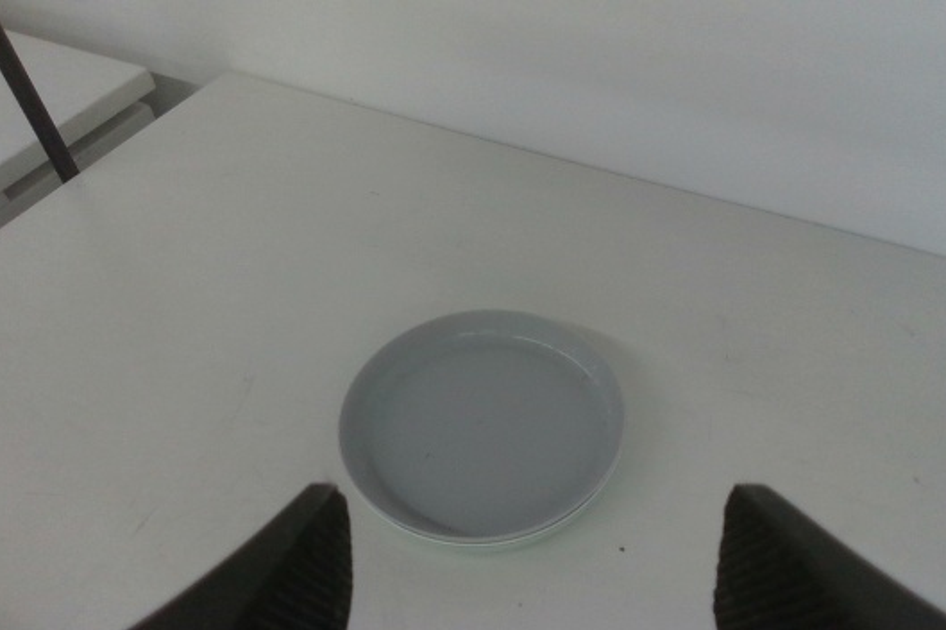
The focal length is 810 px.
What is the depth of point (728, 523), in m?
0.113
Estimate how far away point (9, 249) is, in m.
0.716
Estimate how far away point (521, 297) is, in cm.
62.5
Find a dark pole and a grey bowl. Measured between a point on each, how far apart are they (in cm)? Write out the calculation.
Dark pole: at (22, 83), depth ≈ 71.9 cm
Grey bowl: at (483, 408), depth ≈ 54.8 cm
Gap across the image ≈ 49.0 cm
Depth gap = 71.9 - 54.8 = 17.1 cm
Distance = √(gap across the image² + depth gap²) = √(49.0² + 17.1²) = 51.9 cm
